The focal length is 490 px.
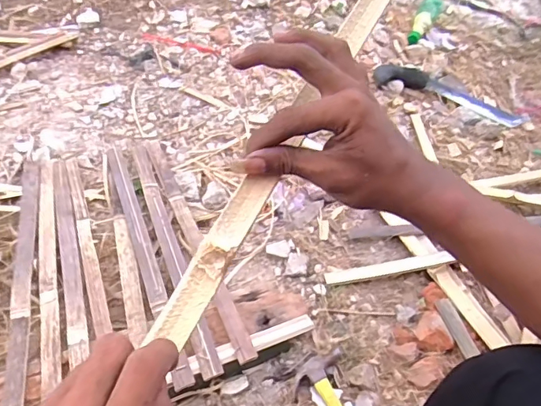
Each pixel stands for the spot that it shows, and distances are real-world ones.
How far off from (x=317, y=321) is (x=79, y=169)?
0.554m

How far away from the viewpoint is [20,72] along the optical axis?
1141 millimetres

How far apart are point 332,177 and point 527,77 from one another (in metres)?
1.334

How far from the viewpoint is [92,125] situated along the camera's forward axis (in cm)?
106.6

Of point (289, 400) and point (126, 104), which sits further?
point (126, 104)

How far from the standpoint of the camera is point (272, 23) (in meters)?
1.409

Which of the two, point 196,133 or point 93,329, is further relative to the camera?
point 196,133

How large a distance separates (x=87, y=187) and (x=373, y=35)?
0.950m

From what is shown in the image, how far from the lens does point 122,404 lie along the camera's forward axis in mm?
226

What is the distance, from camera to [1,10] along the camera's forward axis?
1.296 meters

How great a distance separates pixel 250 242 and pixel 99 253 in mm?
268

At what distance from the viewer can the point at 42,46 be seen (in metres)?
1.205

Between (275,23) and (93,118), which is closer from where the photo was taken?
(93,118)

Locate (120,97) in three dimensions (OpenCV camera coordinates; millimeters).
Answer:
(-348, -244, 1132)

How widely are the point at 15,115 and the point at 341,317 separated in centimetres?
80.4

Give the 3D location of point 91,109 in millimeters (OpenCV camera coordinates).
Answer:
(-401, -210, 1096)

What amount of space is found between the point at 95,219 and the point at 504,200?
31.52 inches

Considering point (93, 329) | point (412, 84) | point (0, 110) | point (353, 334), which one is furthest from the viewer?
point (412, 84)

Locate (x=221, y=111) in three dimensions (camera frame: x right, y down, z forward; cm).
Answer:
(-11.3, -21.3, 114.2)

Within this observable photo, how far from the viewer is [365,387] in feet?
2.420

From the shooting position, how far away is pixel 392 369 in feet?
2.499

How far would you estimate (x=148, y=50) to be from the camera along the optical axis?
125.3 centimetres

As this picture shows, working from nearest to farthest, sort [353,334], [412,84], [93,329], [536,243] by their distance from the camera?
[536,243], [93,329], [353,334], [412,84]
